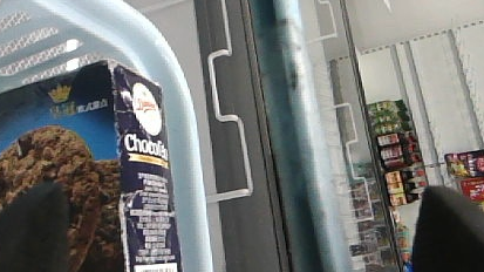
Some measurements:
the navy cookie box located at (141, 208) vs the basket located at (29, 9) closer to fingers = the navy cookie box
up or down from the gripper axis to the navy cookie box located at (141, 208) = down
